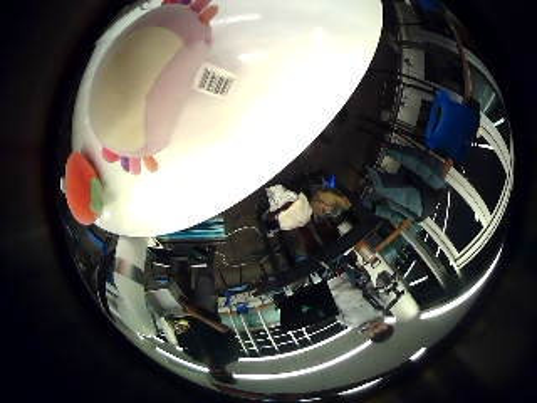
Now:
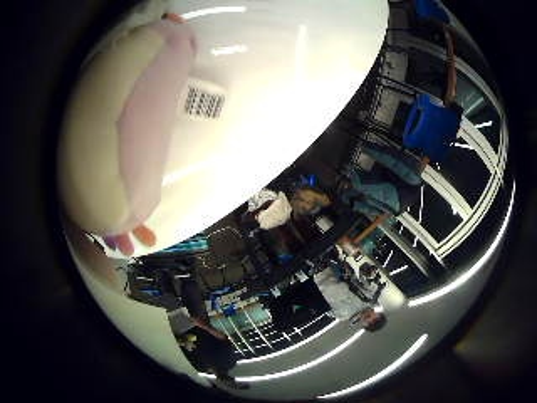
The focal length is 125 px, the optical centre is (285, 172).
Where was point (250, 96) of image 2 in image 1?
[251, 104]
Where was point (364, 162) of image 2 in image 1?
[390, 165]
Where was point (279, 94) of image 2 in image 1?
[275, 100]
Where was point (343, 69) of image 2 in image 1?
[335, 70]
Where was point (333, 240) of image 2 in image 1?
[352, 244]
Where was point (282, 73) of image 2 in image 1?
[275, 82]
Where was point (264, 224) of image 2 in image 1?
[284, 224]
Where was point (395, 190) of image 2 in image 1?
[418, 194]
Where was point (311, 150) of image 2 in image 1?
[333, 152]
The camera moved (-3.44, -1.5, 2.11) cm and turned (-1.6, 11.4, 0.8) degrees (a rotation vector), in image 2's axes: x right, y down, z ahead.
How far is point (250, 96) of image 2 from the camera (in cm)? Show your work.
In image 1: (251, 104)
Lens distortion: too large to triangulate
Depth by eye ≈ 9.7 cm
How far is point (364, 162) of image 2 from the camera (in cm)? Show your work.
In image 1: (390, 165)
Lens distortion: too large to triangulate
Depth by eye ≈ 187.1 cm
